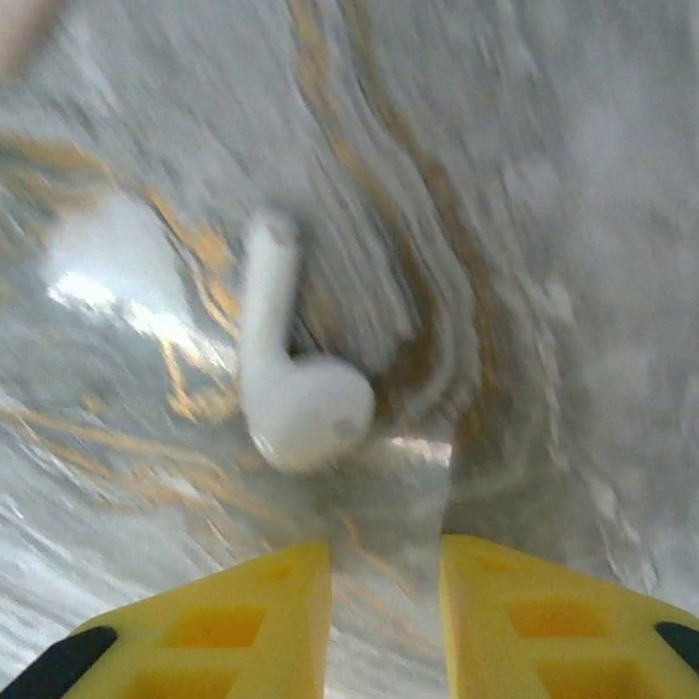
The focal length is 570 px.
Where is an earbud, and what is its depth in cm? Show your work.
Pixel: (307, 408)
Endpoints: (246, 272), (332, 457)
Size in the image = √((332 - 246)² + (457 - 272)²) = 204 px
Physical size ≈ 3.0 cm
Depth = focal length × physical size / size in the image = 570 × 3.0 / 204 = 8.4 cm
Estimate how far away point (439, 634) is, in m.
0.103
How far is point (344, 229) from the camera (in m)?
0.071
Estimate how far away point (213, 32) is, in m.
0.062
